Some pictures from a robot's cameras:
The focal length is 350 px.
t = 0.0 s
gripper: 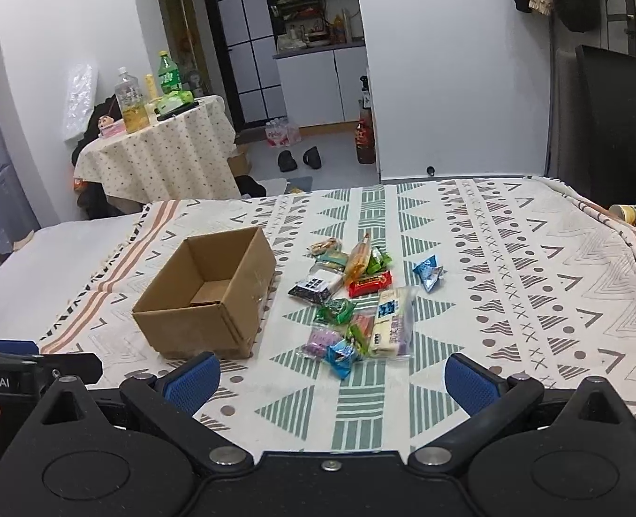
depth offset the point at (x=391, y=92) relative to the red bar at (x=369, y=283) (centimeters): 99
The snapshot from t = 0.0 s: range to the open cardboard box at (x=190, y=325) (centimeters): 42
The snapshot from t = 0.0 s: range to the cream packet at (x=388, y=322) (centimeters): 44
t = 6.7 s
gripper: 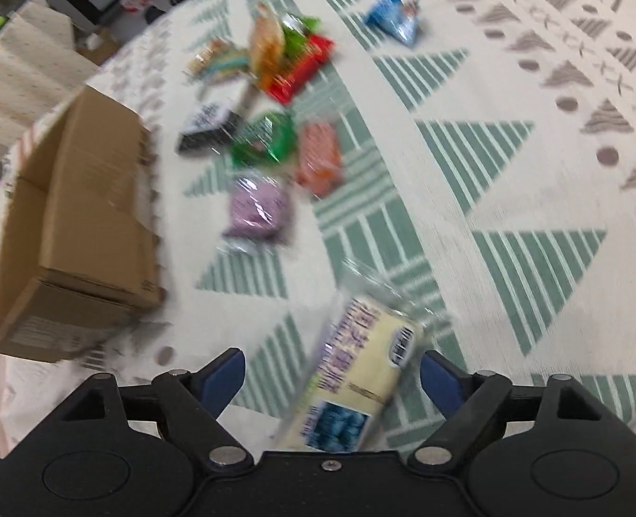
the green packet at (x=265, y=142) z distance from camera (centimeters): 23
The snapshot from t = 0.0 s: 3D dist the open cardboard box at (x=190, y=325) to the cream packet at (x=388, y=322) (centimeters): 26
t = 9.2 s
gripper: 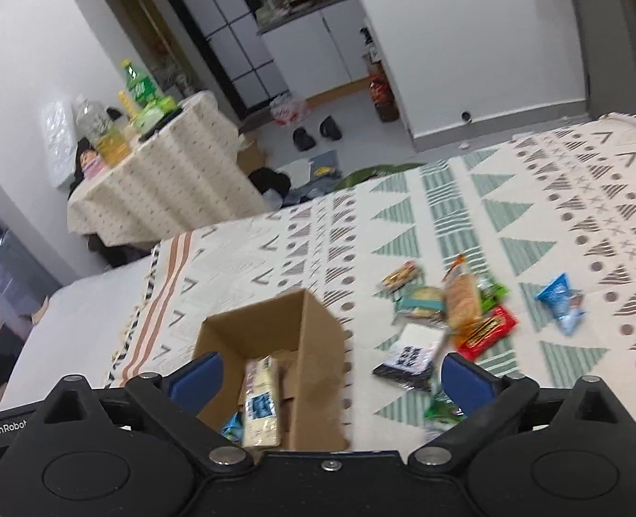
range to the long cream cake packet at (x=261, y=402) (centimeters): 36
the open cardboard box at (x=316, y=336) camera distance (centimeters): 34
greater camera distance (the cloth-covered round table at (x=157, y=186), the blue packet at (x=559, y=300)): cloth-covered round table
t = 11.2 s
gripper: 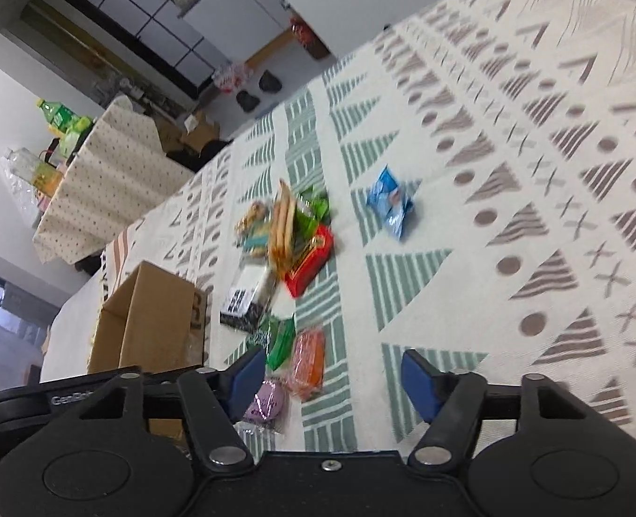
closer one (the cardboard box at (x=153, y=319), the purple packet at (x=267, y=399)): purple packet
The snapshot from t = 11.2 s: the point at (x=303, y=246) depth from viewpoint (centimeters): 34
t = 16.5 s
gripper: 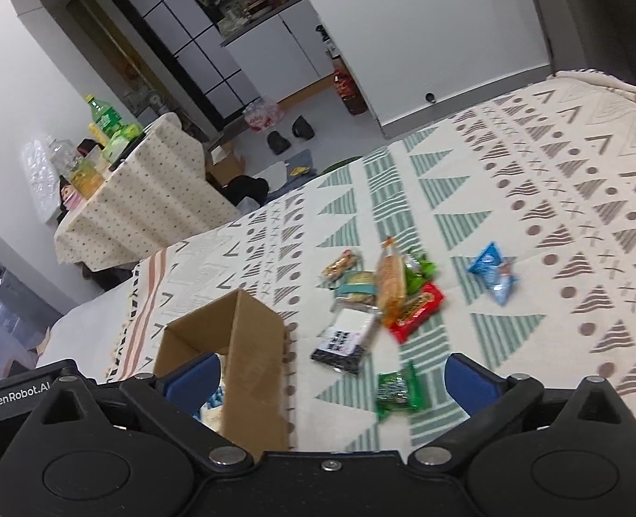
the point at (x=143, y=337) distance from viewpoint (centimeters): 69
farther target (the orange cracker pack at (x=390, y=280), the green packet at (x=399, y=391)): orange cracker pack
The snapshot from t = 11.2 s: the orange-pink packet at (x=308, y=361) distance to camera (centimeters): 27
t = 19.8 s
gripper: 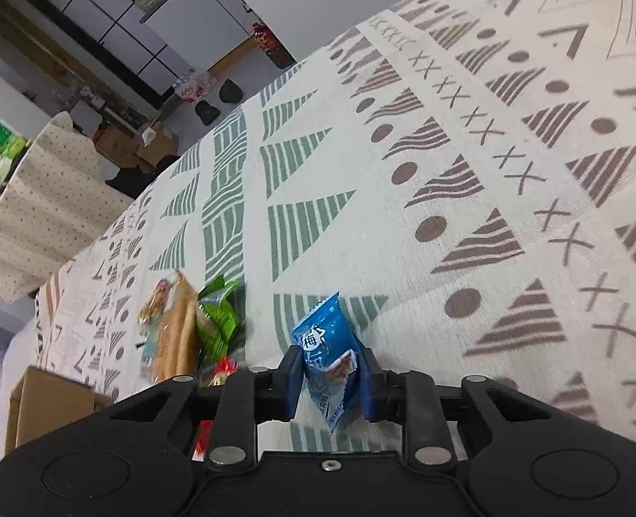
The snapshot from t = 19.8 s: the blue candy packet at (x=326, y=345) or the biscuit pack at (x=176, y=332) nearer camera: blue candy packet
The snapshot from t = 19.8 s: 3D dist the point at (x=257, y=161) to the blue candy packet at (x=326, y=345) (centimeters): 24
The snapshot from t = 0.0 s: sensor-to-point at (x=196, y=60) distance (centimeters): 299
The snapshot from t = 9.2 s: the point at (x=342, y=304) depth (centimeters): 47
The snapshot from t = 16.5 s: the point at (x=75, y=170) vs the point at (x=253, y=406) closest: point at (x=253, y=406)
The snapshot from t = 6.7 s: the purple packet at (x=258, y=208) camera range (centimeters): 22
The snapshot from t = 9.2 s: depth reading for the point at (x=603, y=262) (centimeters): 32
